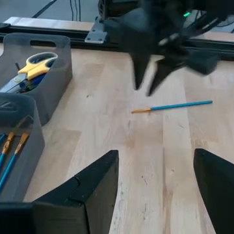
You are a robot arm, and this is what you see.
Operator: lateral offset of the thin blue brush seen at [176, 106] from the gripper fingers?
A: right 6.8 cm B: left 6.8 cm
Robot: A
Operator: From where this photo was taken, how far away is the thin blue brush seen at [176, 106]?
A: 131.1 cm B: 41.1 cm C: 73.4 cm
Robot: B
